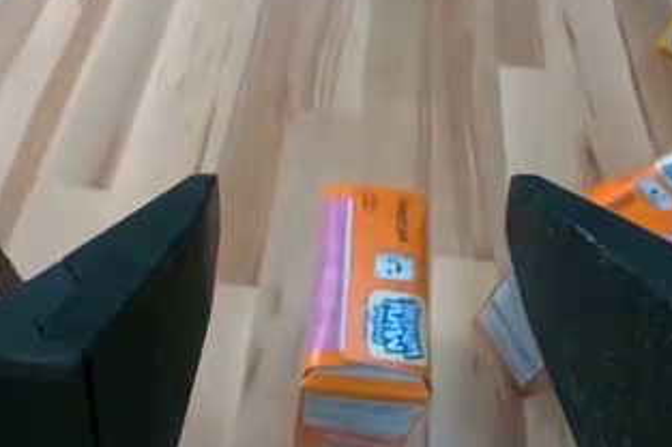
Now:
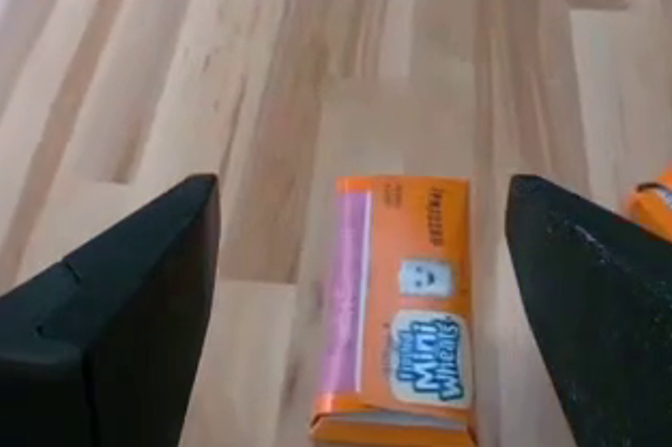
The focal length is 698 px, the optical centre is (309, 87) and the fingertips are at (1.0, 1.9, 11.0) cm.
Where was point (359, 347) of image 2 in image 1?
[343, 316]
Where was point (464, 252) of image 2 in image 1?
[424, 250]
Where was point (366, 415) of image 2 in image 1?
[346, 369]
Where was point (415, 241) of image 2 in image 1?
[387, 239]
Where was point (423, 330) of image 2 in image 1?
[393, 306]
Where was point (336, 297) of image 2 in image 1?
[322, 280]
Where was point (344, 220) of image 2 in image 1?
[329, 220]
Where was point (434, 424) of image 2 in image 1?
[399, 377]
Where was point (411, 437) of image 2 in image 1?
[379, 387]
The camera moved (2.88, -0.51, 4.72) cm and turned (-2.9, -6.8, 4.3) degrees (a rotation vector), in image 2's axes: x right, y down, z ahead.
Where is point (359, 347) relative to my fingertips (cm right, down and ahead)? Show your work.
In image 1: (343, 316)
Lens distortion: small
With the camera's turn undone = (343, 316) rotated by (2.9, 6.8, -4.3) degrees = (442, 274)
Shift in x = 442 - 359 = 83 px
Pixels from centre = 442 - 309 = 133 px
Depth = (focal length × move right - pixels from centre × move ahead) / shift = (698 × 2.88 - 133 × 4.72) / 83 = (2010.24 - 627.76) / 83 = 1382.48 / 83 = 16.7 cm
Right of the camera = (x - centre x) × depth / focal length = (359 - 309) × 16.7 / 698 = 1.2 cm
Down from the camera = (y - centre y) × depth / focal length = (347 - 87) × 16.7 / 698 = 6.2 cm
From the fingertips = (right, down, depth) - fingertips = (1.2, 6.2, 16.7) - (1.0, 1.9, 11.0) = (0.2, 4.3, 5.7) cm
Between the fingers? no
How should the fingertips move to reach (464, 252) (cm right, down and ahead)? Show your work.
In image 1: (424, 250)
Lens distortion: small
With the camera's turn undone = (424, 250) rotated by (2.9, 6.8, -4.3) degrees = (520, 205)
Shift in x = 520 - 464 = 56 px
Pixels from centre = 520 - 309 = 211 px
Depth = (focal length × move right - pixels from centre × move ahead) / shift = (698 × 2.88 - 211 × 4.72) / 56 = (2010.24 - 995.92) / 56 = 1014.32 / 56 = 18.1 cm
Right of the camera = (x - centre x) × depth / focal length = (464 - 309) × 18.1 / 698 = 4.0 cm
Down from the camera = (y - centre y) × depth / focal length = (252 - 87) × 18.1 / 698 = 4.3 cm
From the fingertips = (right, down, depth) - fingertips = (4.0, 4.3, 18.1) - (1.0, 1.9, 11.0) = (3.0, 2.4, 7.1) cm
Between the fingers? no
